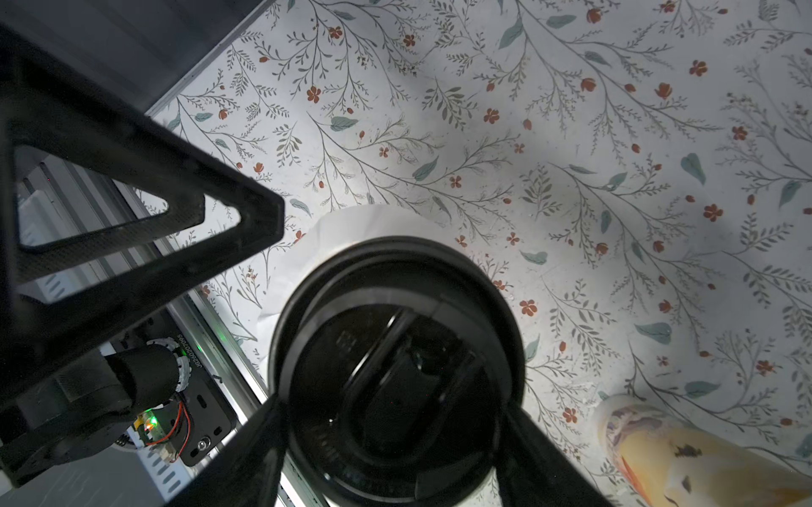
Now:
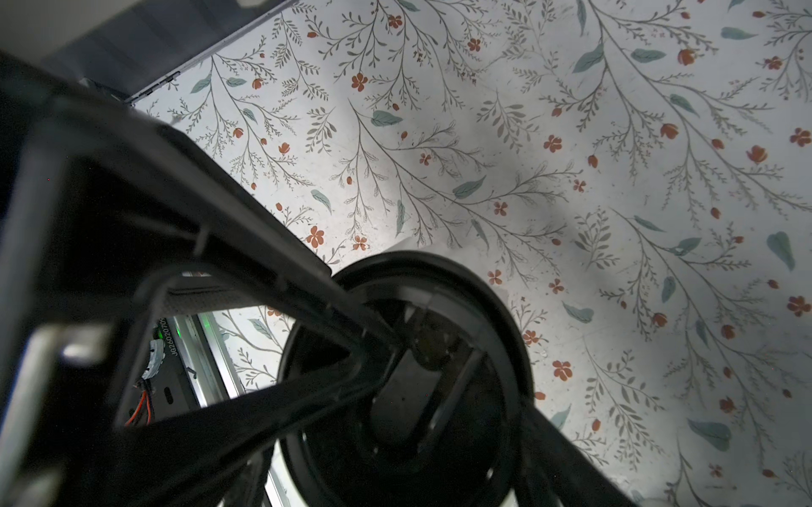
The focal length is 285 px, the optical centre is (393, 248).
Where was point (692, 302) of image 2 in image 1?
[626, 228]
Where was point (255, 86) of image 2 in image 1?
[222, 117]
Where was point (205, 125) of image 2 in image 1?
hidden
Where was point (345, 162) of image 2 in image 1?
[314, 169]
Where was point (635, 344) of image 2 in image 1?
[585, 273]
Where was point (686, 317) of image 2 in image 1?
[623, 242]
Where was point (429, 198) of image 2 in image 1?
[393, 185]
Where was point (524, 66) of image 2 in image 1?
[456, 51]
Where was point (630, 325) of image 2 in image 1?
[578, 258]
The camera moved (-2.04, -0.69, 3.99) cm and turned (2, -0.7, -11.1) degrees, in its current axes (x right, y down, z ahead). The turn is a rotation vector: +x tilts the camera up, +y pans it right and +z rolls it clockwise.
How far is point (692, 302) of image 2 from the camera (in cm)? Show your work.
Match in image 1: (626, 228)
Lens distortion: small
With the camera's turn undone = (626, 228) rotated by (-2, 0.7, 11.1) degrees = (631, 284)
Shift in x = 631 - 692 = -61 px
Pixels from centre = 631 - 393 = 238 px
Depth = (focal length * move right - pixels from centre * move ahead) / shift = (285 * (-2.04) - 238 * 3.99) / (-61) = (-581.4 - 949.62) / (-61) = -1531.02 / (-61) = 25.1 cm
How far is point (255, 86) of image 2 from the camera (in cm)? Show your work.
Match in image 1: (222, 117)
Lens distortion: small, but non-square pixels can throw off triangulation
Estimated depth ≈ 32.0 cm
